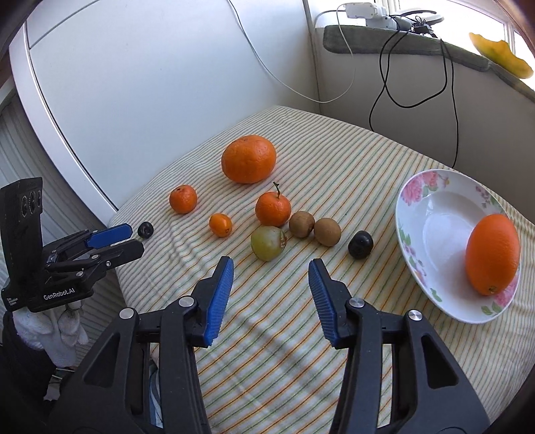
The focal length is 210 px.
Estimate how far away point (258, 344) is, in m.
0.140
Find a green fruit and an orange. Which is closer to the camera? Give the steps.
Green fruit: pixel (268, 240), depth ≈ 17.7 cm
Orange: pixel (249, 159), depth ≈ 24.0 cm
Depths: 17.7 < 24.0
Answer: green fruit
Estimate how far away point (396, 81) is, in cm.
32.8
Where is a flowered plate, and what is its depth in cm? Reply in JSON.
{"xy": [439, 207], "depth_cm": 17.2}
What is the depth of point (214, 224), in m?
0.215
